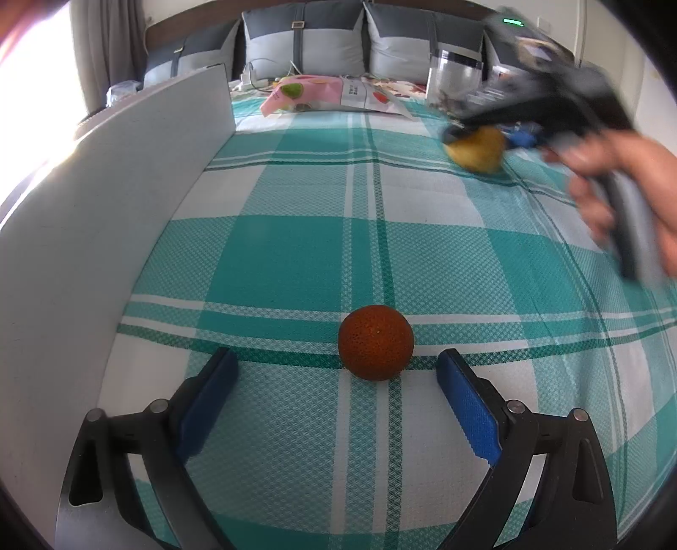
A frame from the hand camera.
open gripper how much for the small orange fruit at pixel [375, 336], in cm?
~3.1 centimetres

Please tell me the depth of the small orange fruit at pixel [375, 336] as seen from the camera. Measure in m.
~0.096 metres

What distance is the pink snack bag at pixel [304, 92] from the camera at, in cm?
~29.3 centimetres

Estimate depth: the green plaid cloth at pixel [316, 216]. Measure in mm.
~172 millimetres

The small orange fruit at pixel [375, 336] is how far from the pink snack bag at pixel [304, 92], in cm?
~34.8 centimetres

